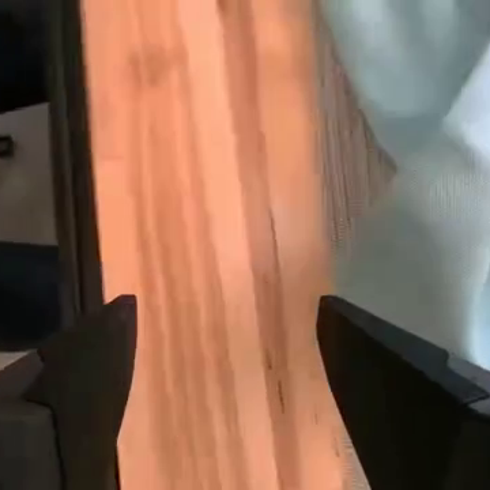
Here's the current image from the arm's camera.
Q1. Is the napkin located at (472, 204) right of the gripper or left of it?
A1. Right

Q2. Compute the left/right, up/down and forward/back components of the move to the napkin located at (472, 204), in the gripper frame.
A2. 72 mm to the right, 21 mm up, 34 mm forward

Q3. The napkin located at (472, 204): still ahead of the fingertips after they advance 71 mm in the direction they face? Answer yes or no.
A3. No

